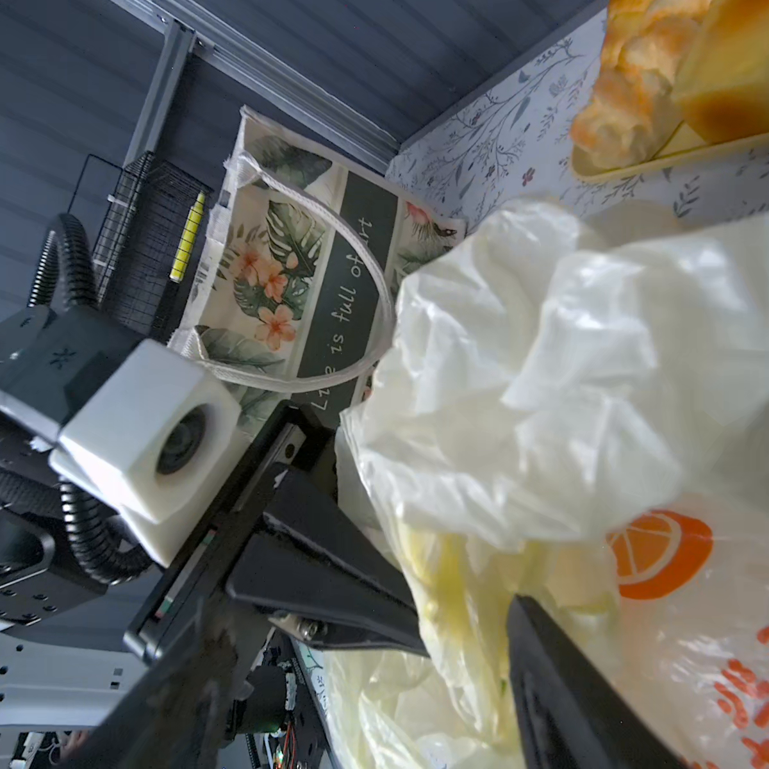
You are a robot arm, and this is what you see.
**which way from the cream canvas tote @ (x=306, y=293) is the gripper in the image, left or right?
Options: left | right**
right

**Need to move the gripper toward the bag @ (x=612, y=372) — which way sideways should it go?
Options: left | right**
right

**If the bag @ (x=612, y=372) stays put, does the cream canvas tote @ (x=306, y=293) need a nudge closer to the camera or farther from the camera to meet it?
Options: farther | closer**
closer

